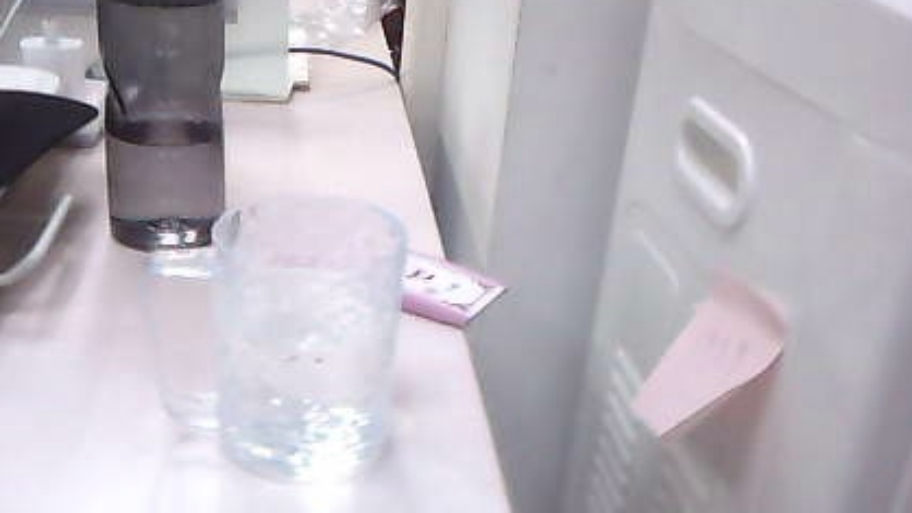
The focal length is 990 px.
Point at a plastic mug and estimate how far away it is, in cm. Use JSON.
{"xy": [306, 402], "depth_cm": 37.2}
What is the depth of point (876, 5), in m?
0.318
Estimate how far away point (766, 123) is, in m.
0.399
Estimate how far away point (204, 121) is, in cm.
57.0
